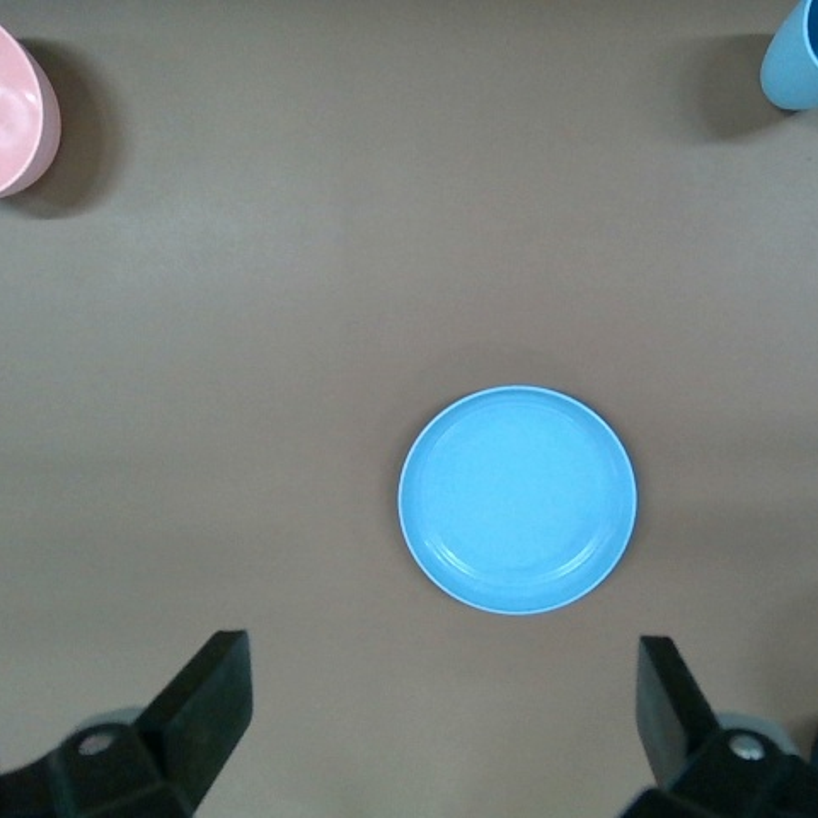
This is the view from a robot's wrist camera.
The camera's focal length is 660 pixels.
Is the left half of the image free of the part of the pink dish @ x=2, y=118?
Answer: no
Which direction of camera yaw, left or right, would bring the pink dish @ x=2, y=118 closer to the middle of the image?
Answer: left
